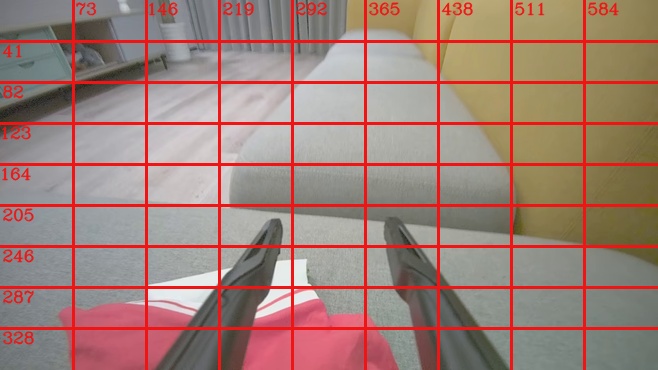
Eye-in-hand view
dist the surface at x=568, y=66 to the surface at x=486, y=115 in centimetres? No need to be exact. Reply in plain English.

Approximately 26 centimeters.

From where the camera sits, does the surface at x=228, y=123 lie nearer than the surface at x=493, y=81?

No.

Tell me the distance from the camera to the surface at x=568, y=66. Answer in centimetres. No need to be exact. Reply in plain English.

Close to 40 centimeters.

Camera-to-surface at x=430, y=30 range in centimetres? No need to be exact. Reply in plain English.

140 centimeters or so.

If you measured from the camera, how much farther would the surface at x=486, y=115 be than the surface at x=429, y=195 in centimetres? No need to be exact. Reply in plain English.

About 22 centimeters.

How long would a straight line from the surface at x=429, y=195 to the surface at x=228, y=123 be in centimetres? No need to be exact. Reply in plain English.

It comes to 132 centimeters.

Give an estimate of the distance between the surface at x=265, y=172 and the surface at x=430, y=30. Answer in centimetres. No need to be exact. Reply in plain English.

approx 147 centimeters

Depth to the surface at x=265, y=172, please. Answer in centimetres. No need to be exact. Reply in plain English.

That's 48 centimeters.

